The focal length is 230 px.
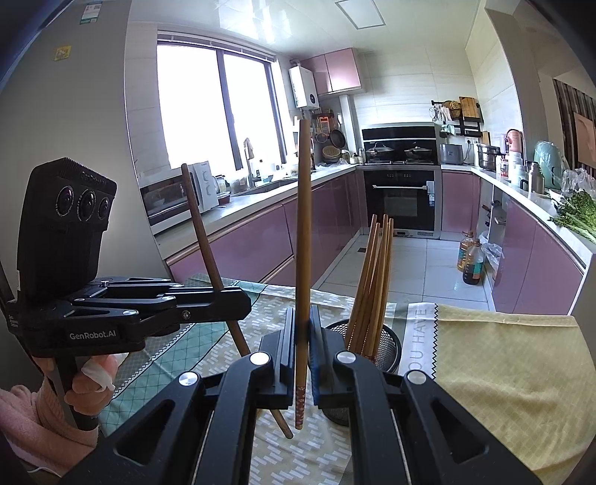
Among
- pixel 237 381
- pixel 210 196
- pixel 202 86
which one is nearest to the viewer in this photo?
pixel 237 381

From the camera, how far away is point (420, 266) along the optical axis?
1.72m

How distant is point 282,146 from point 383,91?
142.1 cm

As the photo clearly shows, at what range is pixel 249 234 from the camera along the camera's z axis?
3.297ft

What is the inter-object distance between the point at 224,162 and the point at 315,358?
1.85m

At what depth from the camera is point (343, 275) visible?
6.034 ft

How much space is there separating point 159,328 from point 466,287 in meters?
1.81

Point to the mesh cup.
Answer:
(387, 349)

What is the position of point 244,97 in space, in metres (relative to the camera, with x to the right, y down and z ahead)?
(-0.510, -1.480, 1.687)

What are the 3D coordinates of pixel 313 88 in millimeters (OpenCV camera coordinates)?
(157, -1957, 2103)

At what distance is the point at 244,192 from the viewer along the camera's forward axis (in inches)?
59.07

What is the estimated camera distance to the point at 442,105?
5.711ft

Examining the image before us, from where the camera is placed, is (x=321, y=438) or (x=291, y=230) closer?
(x=321, y=438)

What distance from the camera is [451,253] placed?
5.835ft

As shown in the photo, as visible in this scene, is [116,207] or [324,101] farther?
[324,101]

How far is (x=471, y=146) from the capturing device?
1.77 metres

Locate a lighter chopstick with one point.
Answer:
[303,239]

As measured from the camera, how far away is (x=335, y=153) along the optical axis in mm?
2546

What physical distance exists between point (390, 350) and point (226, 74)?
2.23 metres
